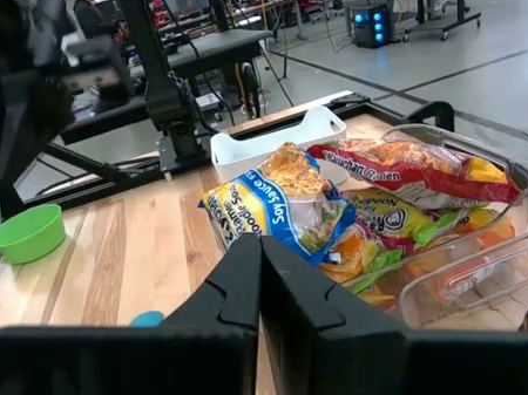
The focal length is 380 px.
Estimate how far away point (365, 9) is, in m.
4.786
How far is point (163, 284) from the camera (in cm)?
46.6
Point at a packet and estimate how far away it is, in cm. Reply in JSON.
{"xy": [437, 177], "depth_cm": 27.8}
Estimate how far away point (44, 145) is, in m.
0.297
